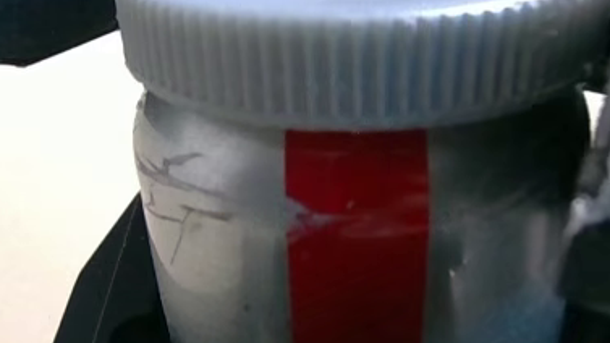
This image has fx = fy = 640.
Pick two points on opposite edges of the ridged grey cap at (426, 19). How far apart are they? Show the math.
Actual size ~ 5.1 cm
Edges: (120, 19), (609, 19)
Size in pixels = 609 - 120 = 489 px
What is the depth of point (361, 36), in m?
0.055
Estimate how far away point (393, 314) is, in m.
0.066
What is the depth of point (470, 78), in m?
0.058
